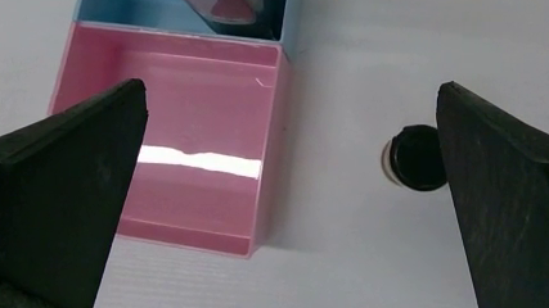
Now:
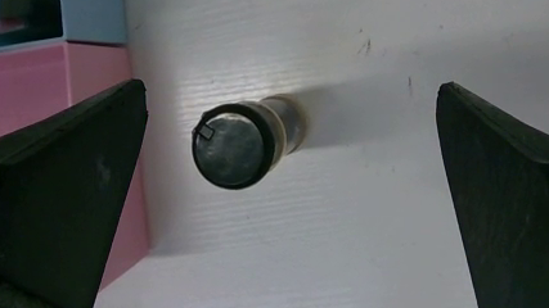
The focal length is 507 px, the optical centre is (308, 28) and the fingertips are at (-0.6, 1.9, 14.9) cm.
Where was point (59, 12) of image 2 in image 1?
[281, 20]
